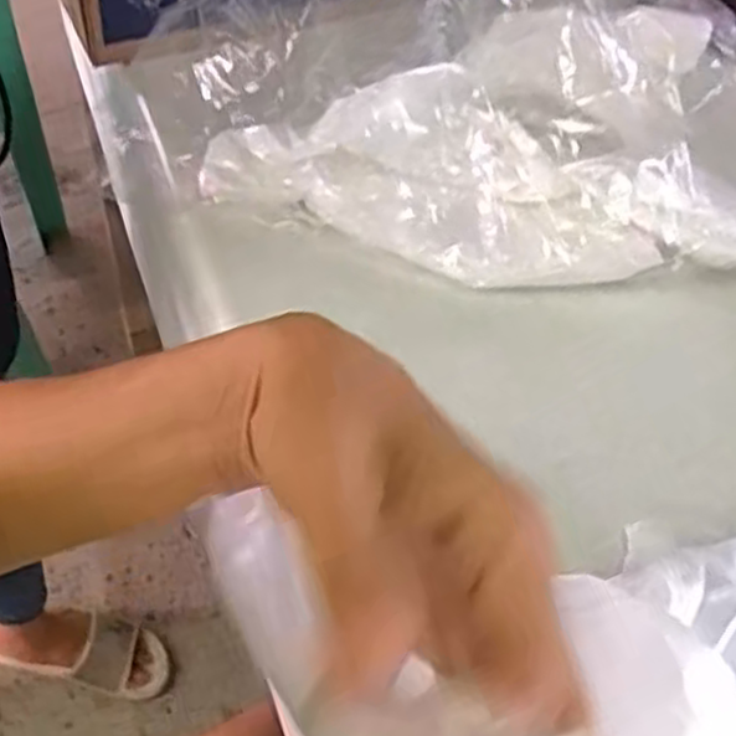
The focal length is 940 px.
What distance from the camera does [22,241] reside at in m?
1.95

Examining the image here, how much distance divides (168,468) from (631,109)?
414 mm

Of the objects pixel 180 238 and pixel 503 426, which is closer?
pixel 503 426

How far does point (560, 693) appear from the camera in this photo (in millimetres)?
171

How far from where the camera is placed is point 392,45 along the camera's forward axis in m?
0.49

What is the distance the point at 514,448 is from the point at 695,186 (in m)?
0.19

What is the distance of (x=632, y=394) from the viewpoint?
522mm

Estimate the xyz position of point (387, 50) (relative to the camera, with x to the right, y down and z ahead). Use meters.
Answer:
(0.009, -0.160, 0.485)

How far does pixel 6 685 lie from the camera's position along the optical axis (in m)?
1.26

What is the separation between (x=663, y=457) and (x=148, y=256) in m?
0.33

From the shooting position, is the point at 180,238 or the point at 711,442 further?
the point at 180,238

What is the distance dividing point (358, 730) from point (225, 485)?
4.59 inches

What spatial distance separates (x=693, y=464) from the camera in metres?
0.50

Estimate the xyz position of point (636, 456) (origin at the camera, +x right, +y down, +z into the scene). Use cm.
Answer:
(13.6, 4.6, 49.7)

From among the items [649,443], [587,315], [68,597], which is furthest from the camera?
[68,597]

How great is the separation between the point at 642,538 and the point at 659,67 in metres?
0.32

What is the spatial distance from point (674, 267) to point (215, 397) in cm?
36.8

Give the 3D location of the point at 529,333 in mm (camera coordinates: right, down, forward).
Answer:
(90, -19, 547)

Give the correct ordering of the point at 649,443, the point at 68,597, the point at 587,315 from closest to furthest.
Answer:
the point at 649,443 < the point at 587,315 < the point at 68,597

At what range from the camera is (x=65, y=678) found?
125.1cm

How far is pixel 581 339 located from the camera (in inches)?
21.49

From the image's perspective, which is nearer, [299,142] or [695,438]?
[695,438]

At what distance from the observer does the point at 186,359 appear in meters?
0.28
